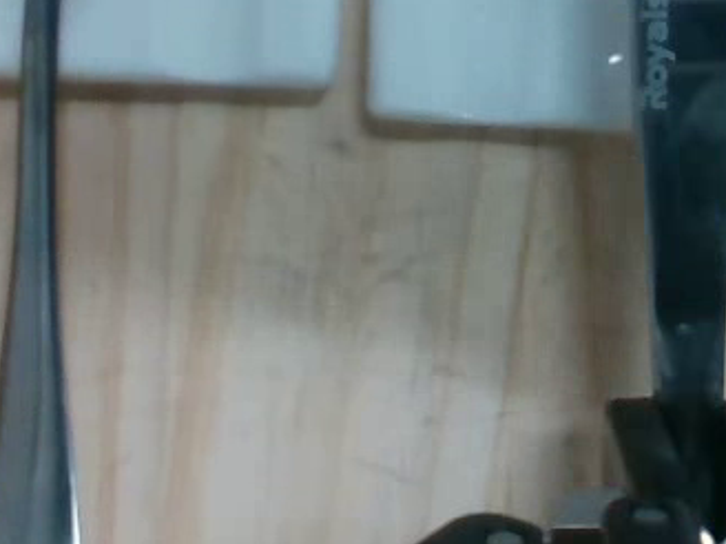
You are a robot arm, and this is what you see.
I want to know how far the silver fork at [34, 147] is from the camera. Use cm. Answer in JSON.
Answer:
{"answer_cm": 24}
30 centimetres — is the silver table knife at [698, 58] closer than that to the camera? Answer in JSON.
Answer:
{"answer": true}
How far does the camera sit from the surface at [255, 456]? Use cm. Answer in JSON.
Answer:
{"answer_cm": 25}
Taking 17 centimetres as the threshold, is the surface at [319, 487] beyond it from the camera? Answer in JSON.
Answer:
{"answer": true}
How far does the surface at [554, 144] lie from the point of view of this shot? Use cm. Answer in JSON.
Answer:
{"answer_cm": 24}
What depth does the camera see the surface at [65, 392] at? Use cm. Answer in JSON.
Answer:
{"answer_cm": 25}
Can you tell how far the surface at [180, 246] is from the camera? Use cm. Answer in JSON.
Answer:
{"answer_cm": 24}
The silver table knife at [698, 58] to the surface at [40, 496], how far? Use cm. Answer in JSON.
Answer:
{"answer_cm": 15}
